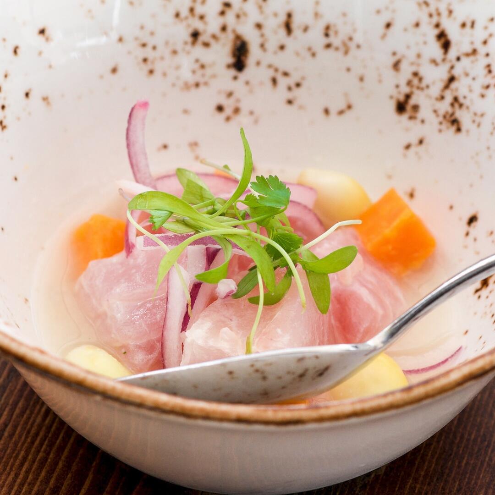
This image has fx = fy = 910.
Say which is nearer to the lens: the green herb garnish or the orange sweet potato cube at x=395, y=234.
Answer: green herb garnish
How far off is the surface at x=347, y=305 from the orange sweet potato cube at x=395, y=234? Answer in inches. Digits only.
Answer: 1
Find the depth of the sliced red onion strip at x=178, y=239. Answer in inches. Digits only.
Answer: 8
What is the distance between the pale corn kernel at x=370, y=380 and the sliced red onion strip at x=178, y=239, measured point to point? Answer in inches. Digits only.
Answer: 2
Along the viewing direction, how far away is the pale corn kernel at x=370, y=380? Answer in inches. Digits only.
Answer: 7
Give an estimate of the distance between the surface at x=28, y=188 and the red onion slice at x=180, y=301. Answer in inches. Digits only.
Answer: 2
How distant is the surface at x=302, y=326 from the green herb garnish at x=244, y=233? Answer in inches. Digits only.
Answer: 1
